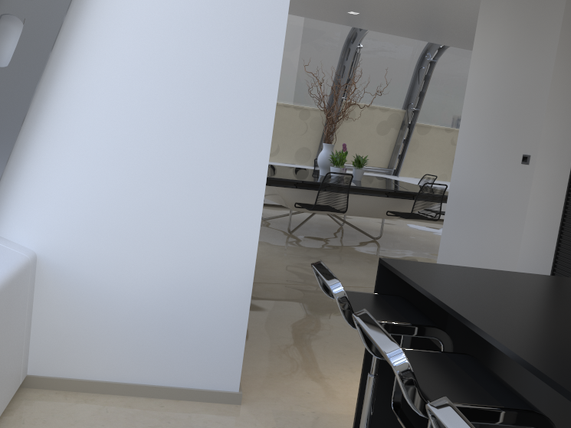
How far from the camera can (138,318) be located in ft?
10.2

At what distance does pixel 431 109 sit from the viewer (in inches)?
488

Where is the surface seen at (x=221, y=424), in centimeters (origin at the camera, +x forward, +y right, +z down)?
(297, -28, 93)

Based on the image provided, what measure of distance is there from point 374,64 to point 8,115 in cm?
947

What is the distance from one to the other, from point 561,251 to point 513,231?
13.9 inches

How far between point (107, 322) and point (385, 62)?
31.1 ft

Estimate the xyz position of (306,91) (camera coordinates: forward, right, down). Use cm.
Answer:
(1146, 36, -206)

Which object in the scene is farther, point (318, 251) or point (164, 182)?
point (318, 251)

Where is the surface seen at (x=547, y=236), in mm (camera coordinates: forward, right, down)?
(4986, 1904, 162)

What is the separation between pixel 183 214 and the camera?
306cm

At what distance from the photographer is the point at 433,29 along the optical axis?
9291 mm

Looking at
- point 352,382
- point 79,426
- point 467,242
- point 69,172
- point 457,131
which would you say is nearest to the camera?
point 79,426

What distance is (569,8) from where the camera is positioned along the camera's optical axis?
15.6 feet

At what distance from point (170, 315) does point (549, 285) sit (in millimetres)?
1631

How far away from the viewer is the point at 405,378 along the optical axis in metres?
1.54

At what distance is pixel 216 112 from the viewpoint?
9.90 ft

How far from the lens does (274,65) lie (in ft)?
9.92

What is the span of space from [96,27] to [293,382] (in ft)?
6.63

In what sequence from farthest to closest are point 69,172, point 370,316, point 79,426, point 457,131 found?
point 457,131 > point 69,172 > point 79,426 > point 370,316

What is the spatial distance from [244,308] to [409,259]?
5.14 m

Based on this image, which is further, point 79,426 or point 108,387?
point 108,387

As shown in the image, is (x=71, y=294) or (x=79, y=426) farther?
(x=71, y=294)

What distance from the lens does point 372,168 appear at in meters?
12.4
